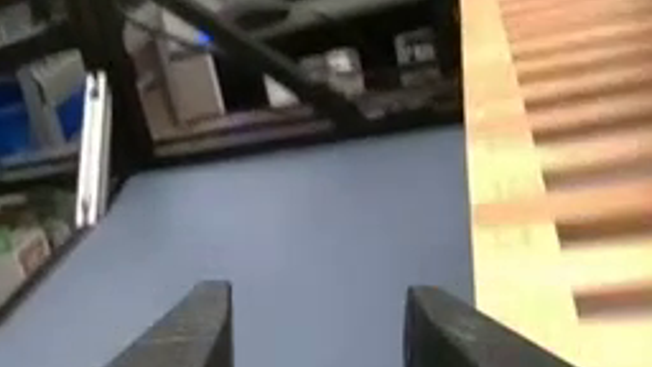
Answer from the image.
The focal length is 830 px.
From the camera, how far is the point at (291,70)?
0.811 m
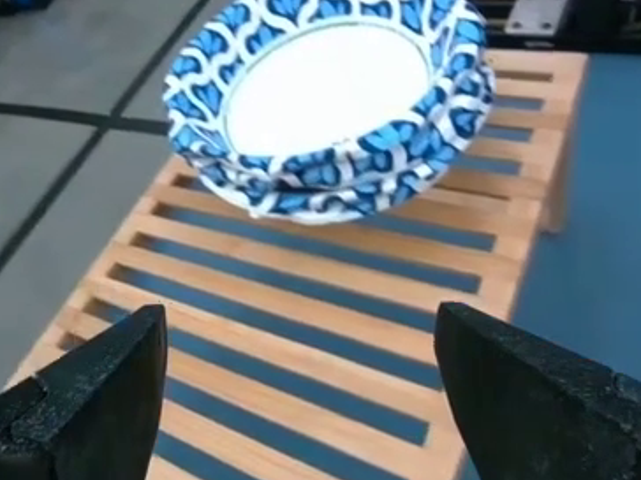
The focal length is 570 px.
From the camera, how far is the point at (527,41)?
0.673 m
